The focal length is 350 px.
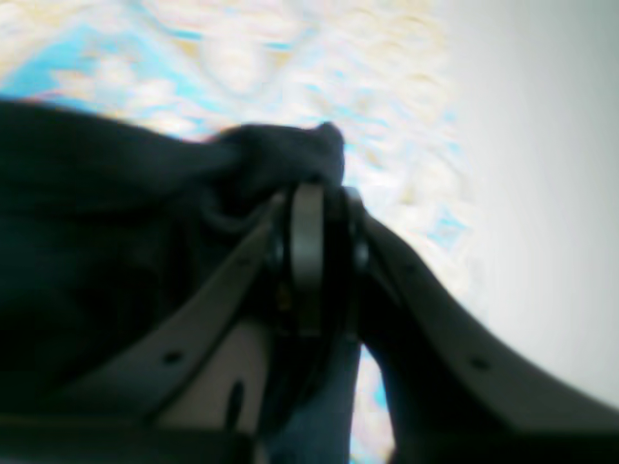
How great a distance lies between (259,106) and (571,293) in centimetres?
27.5

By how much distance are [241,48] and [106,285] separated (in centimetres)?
14.7

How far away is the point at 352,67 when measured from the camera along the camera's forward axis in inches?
8.98

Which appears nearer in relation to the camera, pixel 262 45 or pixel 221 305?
pixel 221 305

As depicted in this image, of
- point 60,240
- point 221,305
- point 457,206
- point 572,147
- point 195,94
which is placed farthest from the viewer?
point 572,147

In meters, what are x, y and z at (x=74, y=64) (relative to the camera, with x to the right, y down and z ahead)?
(-0.115, -0.082, 0.176)

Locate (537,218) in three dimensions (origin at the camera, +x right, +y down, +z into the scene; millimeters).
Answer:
(179, -10, 269)

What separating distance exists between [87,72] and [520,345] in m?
0.315

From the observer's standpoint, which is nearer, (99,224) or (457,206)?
(99,224)

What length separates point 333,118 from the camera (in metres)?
0.219

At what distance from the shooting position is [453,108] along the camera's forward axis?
0.831 feet

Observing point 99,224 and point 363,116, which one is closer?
point 99,224

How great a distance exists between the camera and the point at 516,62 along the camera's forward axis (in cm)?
28.2

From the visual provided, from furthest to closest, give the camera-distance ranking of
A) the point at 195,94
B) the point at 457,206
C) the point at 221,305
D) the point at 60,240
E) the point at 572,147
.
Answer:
the point at 572,147 → the point at 457,206 → the point at 195,94 → the point at 60,240 → the point at 221,305

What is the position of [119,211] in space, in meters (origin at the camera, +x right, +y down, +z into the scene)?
(-0.083, -0.009, 0.158)

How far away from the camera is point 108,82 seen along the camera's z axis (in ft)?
0.592

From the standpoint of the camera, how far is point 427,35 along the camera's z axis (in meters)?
0.253

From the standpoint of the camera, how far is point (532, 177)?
273mm

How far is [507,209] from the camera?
10.23 inches

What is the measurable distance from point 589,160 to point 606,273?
0.326ft

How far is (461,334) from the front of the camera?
0.205 feet

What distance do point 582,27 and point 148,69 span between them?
0.385 metres

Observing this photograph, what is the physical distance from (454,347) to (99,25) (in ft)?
0.716
